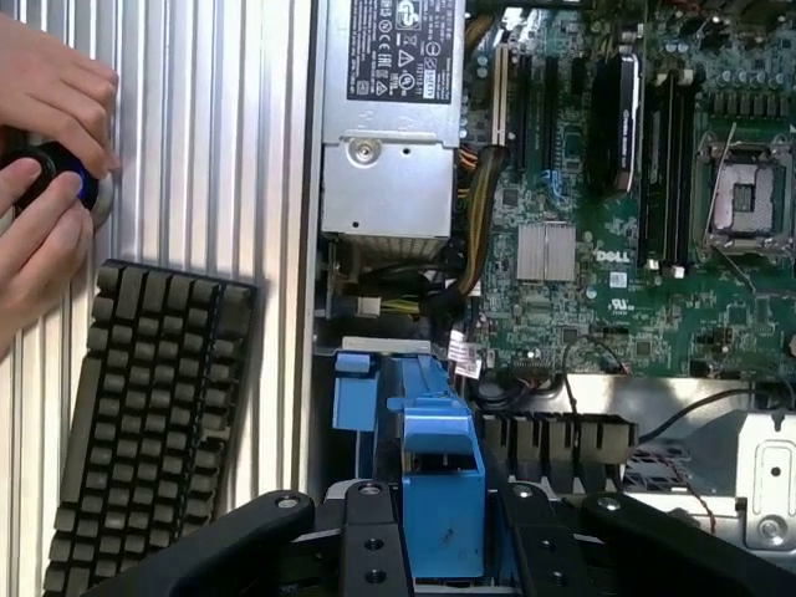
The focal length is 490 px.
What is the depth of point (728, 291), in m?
0.384
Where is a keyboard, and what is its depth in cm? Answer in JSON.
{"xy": [142, 422], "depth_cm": 37.7}
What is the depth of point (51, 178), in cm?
35.9
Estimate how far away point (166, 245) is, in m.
0.410
